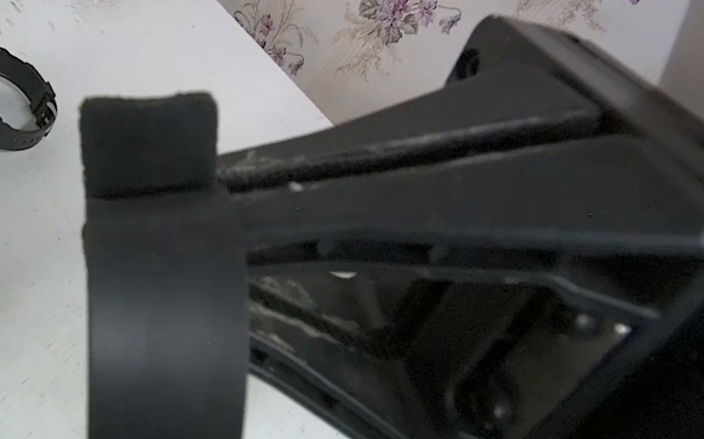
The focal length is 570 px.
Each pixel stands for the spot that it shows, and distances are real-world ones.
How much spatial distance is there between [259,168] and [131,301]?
3.3 cm

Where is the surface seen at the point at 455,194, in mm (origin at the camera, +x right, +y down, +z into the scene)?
(13, -3, 90)

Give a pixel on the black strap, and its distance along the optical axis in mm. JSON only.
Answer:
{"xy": [162, 361], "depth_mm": 68}

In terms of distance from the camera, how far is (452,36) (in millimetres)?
675

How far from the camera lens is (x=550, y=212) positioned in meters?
0.089

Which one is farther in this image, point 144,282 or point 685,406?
point 685,406

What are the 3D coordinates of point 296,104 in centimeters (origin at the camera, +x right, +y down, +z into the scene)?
(-6.5, -12.0, 64.4)

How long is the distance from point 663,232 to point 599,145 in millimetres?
17

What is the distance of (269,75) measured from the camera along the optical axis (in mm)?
641

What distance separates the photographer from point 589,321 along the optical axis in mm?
95

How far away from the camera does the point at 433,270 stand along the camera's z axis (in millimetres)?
90

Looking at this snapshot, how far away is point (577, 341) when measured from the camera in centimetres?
9.9

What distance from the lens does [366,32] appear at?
702 millimetres

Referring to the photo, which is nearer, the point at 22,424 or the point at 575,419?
the point at 575,419

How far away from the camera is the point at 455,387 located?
109mm

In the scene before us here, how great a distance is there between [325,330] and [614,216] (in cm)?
4.9

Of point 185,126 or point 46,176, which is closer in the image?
point 185,126
